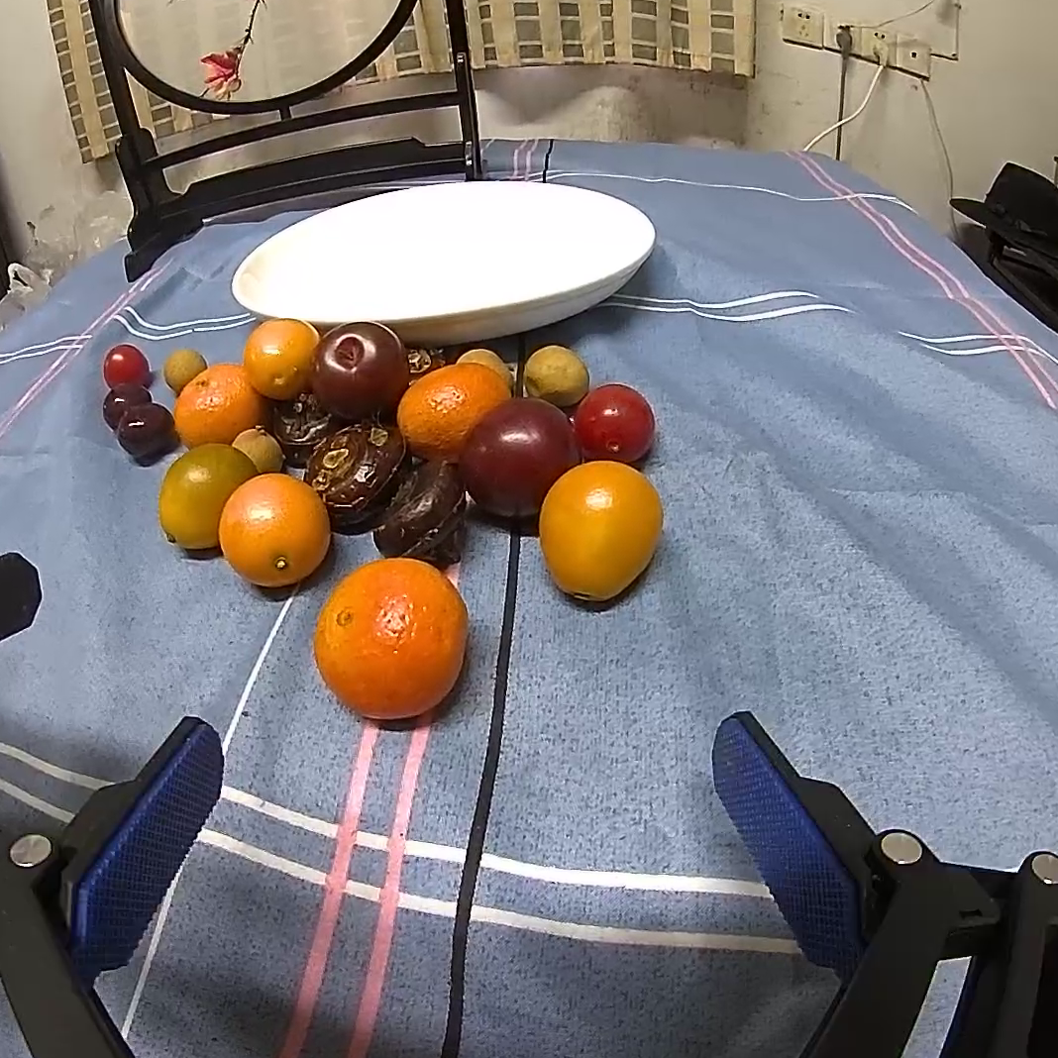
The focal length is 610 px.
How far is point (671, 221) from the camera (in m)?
0.41
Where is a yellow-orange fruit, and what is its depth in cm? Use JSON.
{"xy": [599, 529], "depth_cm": 16.6}
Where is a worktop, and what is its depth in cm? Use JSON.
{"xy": [815, 489], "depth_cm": 19.5}
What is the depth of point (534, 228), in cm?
38.8
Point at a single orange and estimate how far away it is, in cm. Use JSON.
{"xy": [391, 638], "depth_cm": 14.4}
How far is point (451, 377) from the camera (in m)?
0.22
